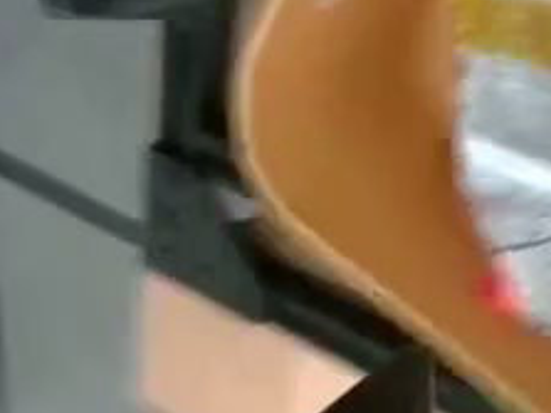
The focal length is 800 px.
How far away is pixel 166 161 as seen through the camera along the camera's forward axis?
35.4 cm

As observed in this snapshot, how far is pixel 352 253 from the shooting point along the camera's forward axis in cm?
23.3

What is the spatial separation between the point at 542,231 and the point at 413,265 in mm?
62

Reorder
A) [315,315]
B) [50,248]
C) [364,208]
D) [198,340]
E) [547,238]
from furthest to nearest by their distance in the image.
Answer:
1. [50,248]
2. [198,340]
3. [315,315]
4. [364,208]
5. [547,238]

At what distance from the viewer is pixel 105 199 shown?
1.818 metres

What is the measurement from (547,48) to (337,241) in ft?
0.304

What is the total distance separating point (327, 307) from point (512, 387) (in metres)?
0.130

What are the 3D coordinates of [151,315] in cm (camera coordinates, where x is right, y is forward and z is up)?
(-5.8, 41.8, -5.4)

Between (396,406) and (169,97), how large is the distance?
272 millimetres

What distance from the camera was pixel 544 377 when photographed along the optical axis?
0.222 metres

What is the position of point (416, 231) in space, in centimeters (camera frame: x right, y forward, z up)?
(4.4, 24.4, -0.8)

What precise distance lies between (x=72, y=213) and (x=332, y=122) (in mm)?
1640

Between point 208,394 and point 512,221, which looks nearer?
point 512,221

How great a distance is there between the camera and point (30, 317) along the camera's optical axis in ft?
6.799

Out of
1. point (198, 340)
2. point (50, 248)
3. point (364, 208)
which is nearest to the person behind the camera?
point (364, 208)

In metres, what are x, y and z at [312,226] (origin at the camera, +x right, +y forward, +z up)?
(0.012, 0.234, -0.006)

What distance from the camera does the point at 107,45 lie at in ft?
5.350

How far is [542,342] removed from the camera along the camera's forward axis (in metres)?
0.229

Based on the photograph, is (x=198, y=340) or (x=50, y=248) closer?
(x=198, y=340)

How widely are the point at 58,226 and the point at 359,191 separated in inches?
66.59

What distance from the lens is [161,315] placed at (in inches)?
16.25

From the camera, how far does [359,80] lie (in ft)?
0.821

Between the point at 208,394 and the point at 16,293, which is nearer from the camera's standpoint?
the point at 208,394
